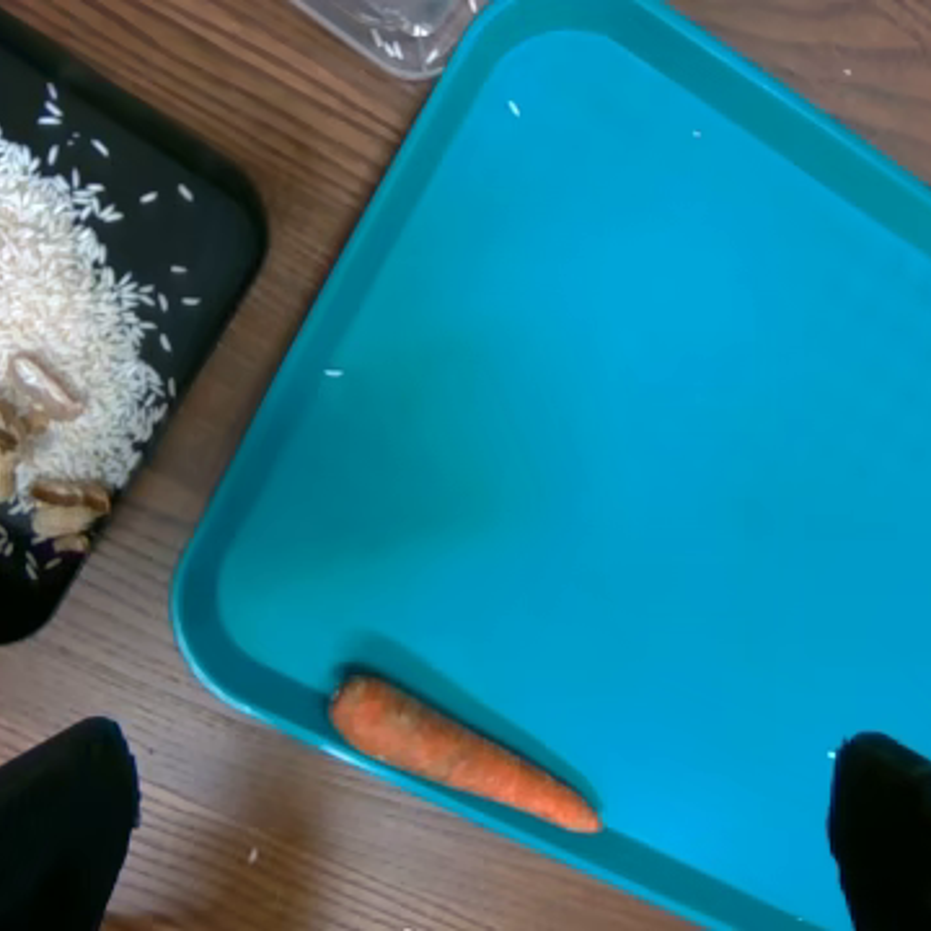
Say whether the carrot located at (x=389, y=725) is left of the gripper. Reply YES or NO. YES.
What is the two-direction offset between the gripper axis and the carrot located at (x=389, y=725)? Left: 36 millimeters; down: 153 millimeters.
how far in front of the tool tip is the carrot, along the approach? ~170 millimeters.
